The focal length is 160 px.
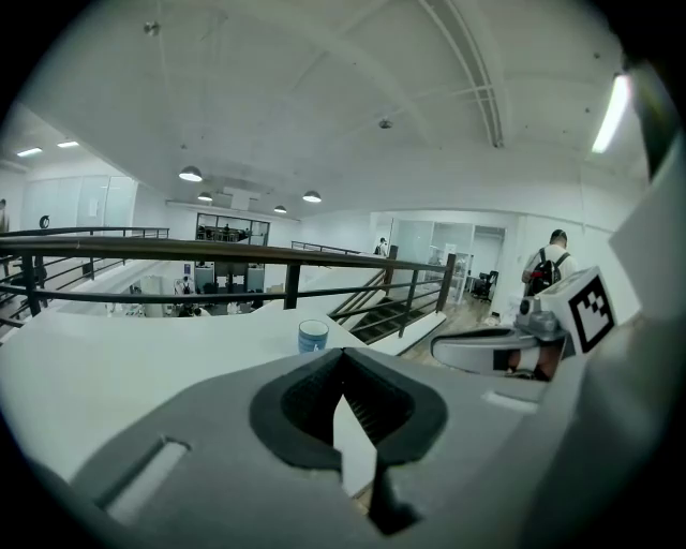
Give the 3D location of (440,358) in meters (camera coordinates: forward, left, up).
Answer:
(0.146, -0.103, -0.092)

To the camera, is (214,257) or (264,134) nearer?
(214,257)

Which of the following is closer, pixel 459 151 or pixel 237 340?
pixel 237 340

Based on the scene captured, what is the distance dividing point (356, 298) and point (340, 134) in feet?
11.940

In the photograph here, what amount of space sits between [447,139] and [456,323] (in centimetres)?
396.0

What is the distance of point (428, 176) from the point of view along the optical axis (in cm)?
315.2

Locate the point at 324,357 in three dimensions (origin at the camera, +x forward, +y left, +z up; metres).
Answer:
(0.090, 0.011, -0.051)

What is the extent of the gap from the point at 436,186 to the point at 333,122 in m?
2.596

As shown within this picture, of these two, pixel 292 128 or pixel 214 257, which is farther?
pixel 292 128

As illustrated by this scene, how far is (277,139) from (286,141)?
0.756 ft

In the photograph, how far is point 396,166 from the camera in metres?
3.500

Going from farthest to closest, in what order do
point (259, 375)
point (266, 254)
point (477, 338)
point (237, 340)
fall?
1. point (266, 254)
2. point (237, 340)
3. point (477, 338)
4. point (259, 375)

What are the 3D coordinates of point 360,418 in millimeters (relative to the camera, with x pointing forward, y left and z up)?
(85, -11, -96)

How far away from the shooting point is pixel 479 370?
11.1cm

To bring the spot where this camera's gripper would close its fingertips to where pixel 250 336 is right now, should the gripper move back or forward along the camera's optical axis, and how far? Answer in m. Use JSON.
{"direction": "forward", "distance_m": 0.338}

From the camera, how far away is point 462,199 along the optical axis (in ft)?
9.369

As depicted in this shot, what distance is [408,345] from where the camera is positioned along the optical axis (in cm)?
180.8

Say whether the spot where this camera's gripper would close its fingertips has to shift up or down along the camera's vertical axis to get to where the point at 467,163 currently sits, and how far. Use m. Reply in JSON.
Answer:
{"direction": "up", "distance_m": 2.388}

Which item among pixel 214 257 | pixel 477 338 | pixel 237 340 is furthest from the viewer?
pixel 214 257

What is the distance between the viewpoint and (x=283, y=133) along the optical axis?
2801mm

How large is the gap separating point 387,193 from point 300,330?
14.194 feet

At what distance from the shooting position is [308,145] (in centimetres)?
321.9

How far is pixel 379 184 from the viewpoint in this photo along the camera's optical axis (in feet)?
12.851

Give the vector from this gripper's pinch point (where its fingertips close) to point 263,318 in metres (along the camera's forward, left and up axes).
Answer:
(0.452, 0.311, -0.122)

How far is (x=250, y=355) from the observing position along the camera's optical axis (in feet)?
1.210

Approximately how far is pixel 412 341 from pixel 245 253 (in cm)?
206.8

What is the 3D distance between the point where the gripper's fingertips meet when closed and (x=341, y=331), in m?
0.497
